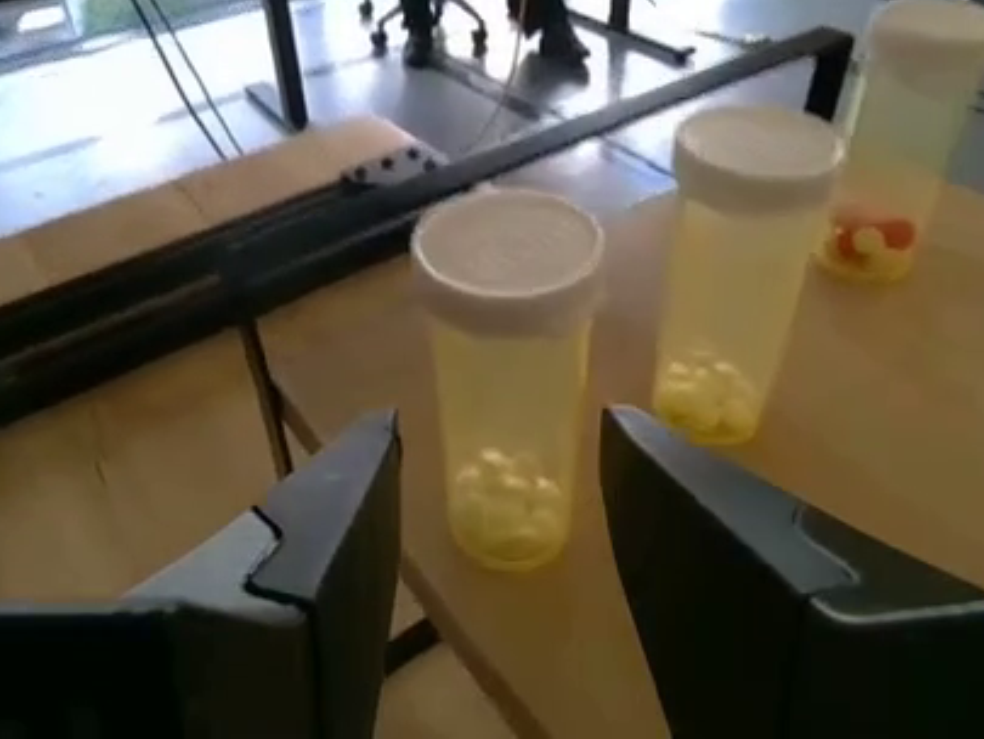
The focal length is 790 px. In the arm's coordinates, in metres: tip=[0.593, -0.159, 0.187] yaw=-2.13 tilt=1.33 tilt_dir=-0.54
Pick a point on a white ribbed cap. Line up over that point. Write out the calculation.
White ribbed cap: pixel (943, 35)
Going straight down, the gripper lands at: (520, 607)
Offset right in the image ≈ 0.095 m
Offset up in the image ≈ 0.083 m
Image right, in the arm's axes = (cos(yaw), sin(yaw)) = (cos(-2.13), sin(-2.13)) = (-0.531, -0.848)
Image up, in the arm's axes = (-sin(yaw), cos(yaw)) = (0.848, -0.531)
Move = offset right * image right + offset up * image up = 0.095 * (-0.531, -0.848) + 0.083 * (0.848, -0.531) = (0.020, -0.125) m
Target = tip + move = (0.593, -0.159) + (0.020, -0.125) = (0.613, -0.284) m
Distance to move = sqrt(0.020^2 + (-0.125)^2) = 0.127 m
Already lined up (within 0.02 m)? 0.127 >= 0.02, so no
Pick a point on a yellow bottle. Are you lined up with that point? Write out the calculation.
Yellow bottle: pixel (506, 244)
Going straight down, the gripper lands at: (520, 607)
Offset right in the image ≈ 0.000 m
Offset up in the image ≈ 0.017 m
Image right, in the arm's axes = (cos(yaw), sin(yaw)) = (cos(-2.13), sin(-2.13)) = (-0.531, -0.848)
Image up, in the arm's axes = (-sin(yaw), cos(yaw)) = (0.848, -0.531)
Move = offset right * image right + offset up * image up = 0.000 * (-0.531, -0.848) + 0.017 * (0.848, -0.531) = (0.014, -0.009) m
Target = tip + move = (0.593, -0.159) + (0.014, -0.009) = (0.607, -0.168) m
Distance to move = sqrt(0.014^2 + (-0.009)^2) = 0.017 m
Lined up (within 0.02 m)? 0.017 < 0.02, so yes
